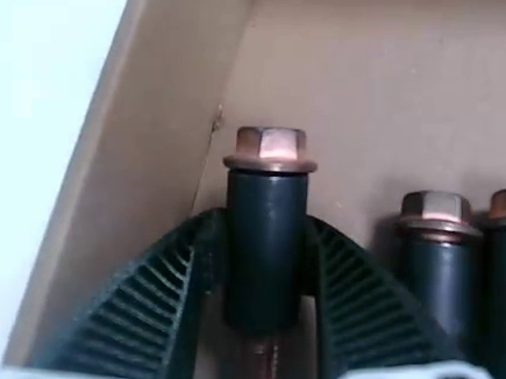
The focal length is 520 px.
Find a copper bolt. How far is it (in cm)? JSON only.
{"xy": [266, 149], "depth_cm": 13.0}
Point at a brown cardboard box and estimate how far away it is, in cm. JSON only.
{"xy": [448, 81], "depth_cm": 17.6}
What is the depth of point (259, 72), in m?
0.196
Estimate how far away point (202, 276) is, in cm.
11.9
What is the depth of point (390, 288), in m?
0.105
